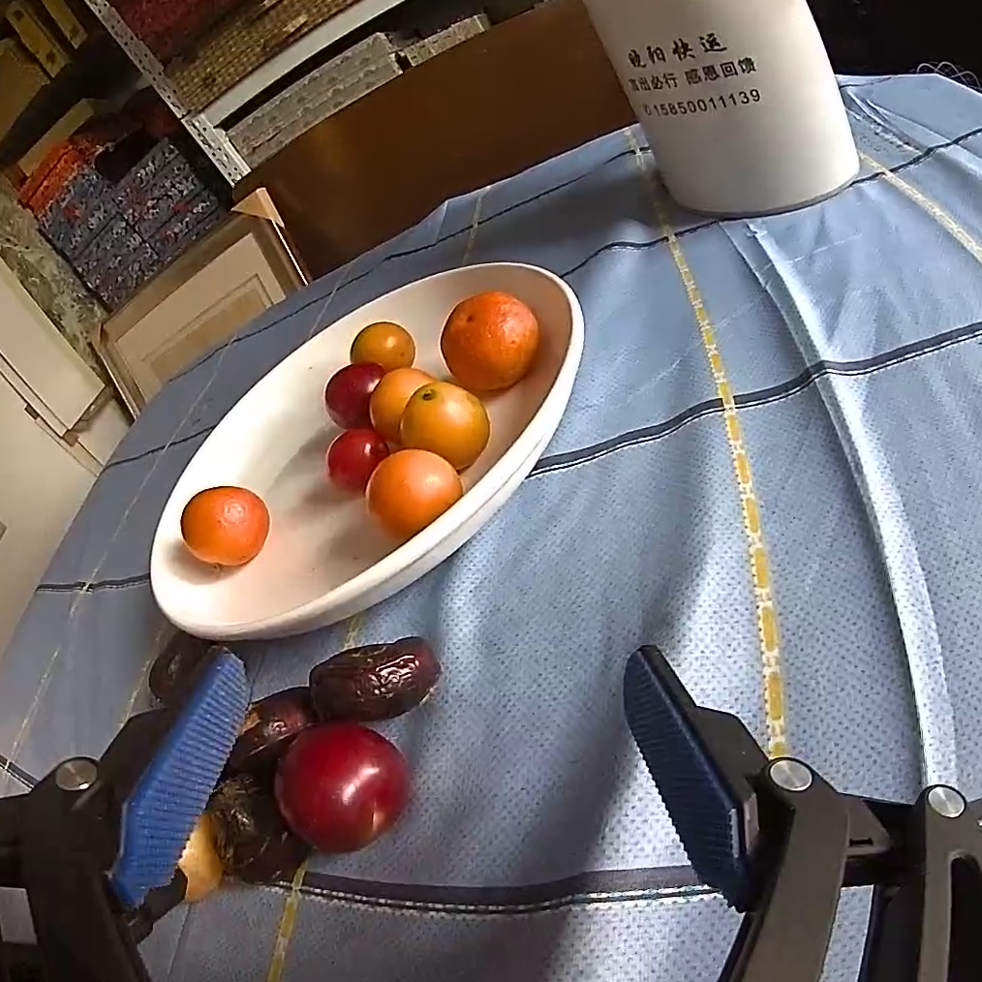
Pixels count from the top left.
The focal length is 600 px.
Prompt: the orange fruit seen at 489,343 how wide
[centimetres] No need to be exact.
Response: I'd estimate 5 cm.

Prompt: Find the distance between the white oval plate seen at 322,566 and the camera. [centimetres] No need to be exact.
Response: The white oval plate seen at 322,566 sits about 26 cm away.

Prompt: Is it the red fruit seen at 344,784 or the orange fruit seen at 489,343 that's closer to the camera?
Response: The red fruit sits closer.

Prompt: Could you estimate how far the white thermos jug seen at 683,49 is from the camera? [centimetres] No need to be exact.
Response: Around 23 cm.

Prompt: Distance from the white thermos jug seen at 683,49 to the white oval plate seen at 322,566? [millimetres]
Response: My estimate is 325 mm.

